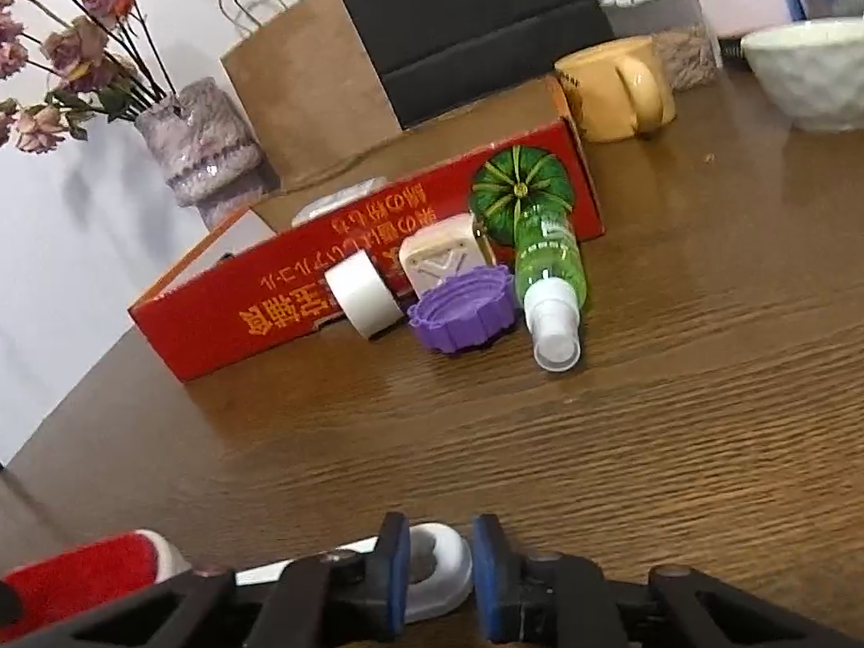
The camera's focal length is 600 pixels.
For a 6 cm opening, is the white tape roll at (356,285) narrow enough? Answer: yes
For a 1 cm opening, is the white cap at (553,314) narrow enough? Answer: no
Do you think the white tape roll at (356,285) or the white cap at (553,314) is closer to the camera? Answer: white cap
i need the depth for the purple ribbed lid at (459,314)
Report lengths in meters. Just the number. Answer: 0.272
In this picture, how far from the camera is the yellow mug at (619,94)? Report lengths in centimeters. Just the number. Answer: 44.1
